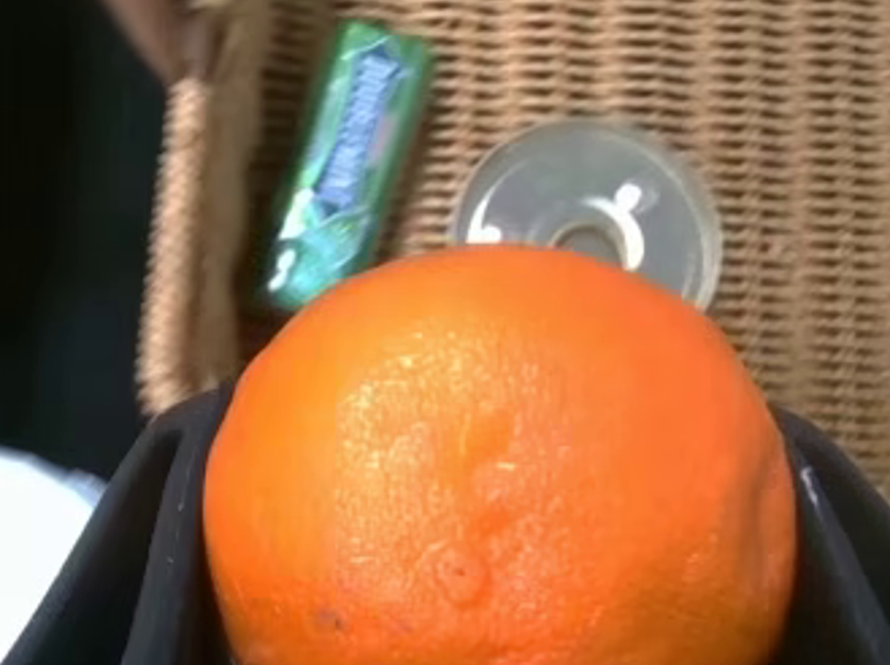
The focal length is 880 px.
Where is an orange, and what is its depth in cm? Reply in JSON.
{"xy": [504, 496], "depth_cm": 8.2}
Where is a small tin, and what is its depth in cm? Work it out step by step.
Position in the image: (580, 187)
Endpoints: (479, 167), (721, 233)
Apparent size = sqrt((721 - 479)^2 + (233 - 167)^2) = 251 px
True size: about 6.1 cm
Distance = focal length * true size / apparent size = 880 * 6.1 / 251 = 21.4 cm
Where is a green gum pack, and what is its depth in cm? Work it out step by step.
Position in the image: (363, 109)
Endpoints: (297, 159), (392, 191)
Apparent size = sqrt((392 - 297)^2 + (191 - 159)^2) = 100 px
True size: about 2.7 cm
Distance = focal length * true size / apparent size = 880 * 2.7 / 100 = 23.8 cm
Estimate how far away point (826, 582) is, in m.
0.09
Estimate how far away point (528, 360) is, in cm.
8.6
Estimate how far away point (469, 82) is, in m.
0.26
